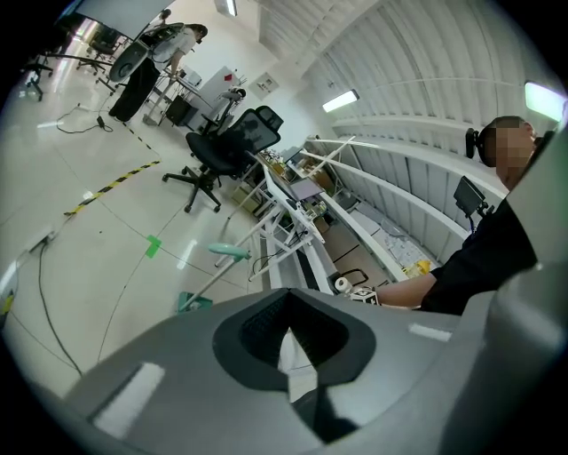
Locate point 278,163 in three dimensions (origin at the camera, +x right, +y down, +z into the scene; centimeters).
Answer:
(-12.5, -97.0, 196.2)

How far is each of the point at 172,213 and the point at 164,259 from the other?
41.8 centimetres

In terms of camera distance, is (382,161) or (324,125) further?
(324,125)

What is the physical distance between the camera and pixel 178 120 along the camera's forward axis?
66.70 inches

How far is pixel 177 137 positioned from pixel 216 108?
3.811ft

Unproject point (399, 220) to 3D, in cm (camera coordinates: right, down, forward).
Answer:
(110.4, -4.6, 107.6)

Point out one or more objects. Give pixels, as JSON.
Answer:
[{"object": "dustpan", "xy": [193, 301]}]

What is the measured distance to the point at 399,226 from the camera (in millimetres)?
1141

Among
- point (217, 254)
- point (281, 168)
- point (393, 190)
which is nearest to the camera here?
point (393, 190)

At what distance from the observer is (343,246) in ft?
8.848

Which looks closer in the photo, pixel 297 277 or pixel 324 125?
pixel 297 277

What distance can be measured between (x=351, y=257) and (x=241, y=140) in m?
2.607

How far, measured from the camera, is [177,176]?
1.028 metres

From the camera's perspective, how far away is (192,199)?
105.6 centimetres

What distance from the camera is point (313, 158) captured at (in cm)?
231.8

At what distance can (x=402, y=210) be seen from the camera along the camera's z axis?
92.4 cm

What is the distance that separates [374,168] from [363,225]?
4.486ft

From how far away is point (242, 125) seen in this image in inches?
46.16
